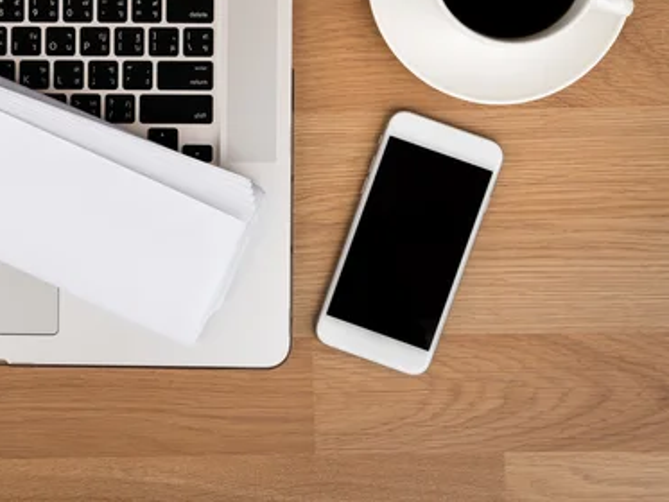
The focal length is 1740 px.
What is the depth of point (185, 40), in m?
0.957
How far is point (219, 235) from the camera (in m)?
0.930
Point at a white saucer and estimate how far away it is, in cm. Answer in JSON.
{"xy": [438, 29], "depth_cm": 95.2}
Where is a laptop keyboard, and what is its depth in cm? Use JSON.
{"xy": [52, 38], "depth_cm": 95.9}
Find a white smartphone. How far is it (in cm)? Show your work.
Location: (409, 242)
Edge pixels: (368, 359), (449, 126)
Apparent span = √((449 - 368)² + (359 - 126)²) = 247 px
Physical span ≈ 13.8 cm
Distance = focal length × physical span / apparent span = 1740 × 13.8 / 247 = 97.2 cm
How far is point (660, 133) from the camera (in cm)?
97.2
